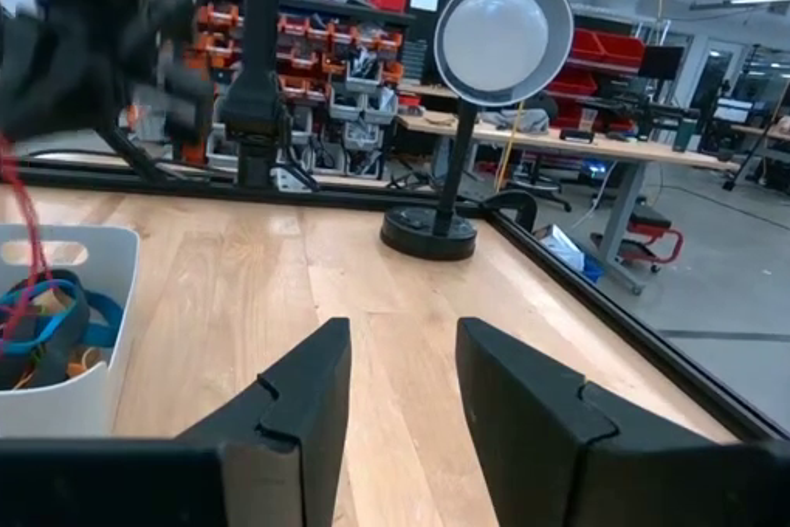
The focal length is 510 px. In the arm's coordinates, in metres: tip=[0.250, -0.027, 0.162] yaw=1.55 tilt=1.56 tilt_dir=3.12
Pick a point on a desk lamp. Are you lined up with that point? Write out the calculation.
Desk lamp: at (502, 37)
Where the gripper would land if lowered vertically: below the picture
Gap right in the picture ~ 0.117 m
Gap up in the picture ~ 0.406 m
Picture right, in the arm's axes = (cos(yaw), sin(yaw)) = (cos(1.55), sin(1.55)) = (0.021, 1.000)
Picture up, in the arm's axes = (-sin(yaw), cos(yaw)) = (-1.000, 0.021)
Move = gap right * picture right + gap up * picture up = 0.117 * (0.021, 1.000) + 0.406 * (-1.000, 0.021) = (-0.404, 0.126) m
New position = tip + move = (0.250, -0.027) + (-0.404, 0.126) = (-0.154, 0.099) m
Length of the move = sqrt((-0.404)**2 + 0.126**2) = 0.423 m
Lined up (within 0.02 m)? 0.423 >= 0.02, so no
